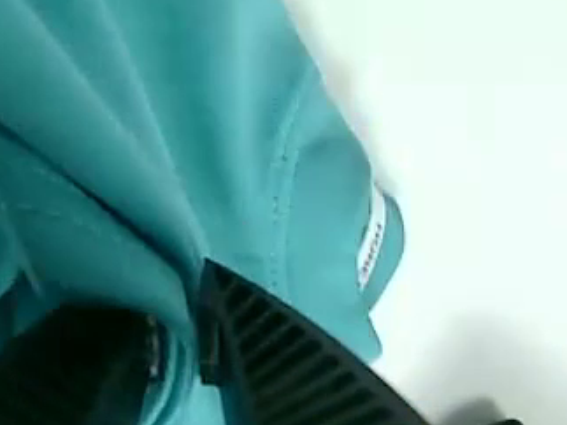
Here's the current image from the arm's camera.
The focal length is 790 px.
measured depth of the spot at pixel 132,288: 122 mm
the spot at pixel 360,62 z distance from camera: 210 mm
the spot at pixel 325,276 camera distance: 206 mm
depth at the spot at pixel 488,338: 244 mm
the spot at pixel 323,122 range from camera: 199 mm
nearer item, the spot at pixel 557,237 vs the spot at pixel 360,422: The spot at pixel 360,422
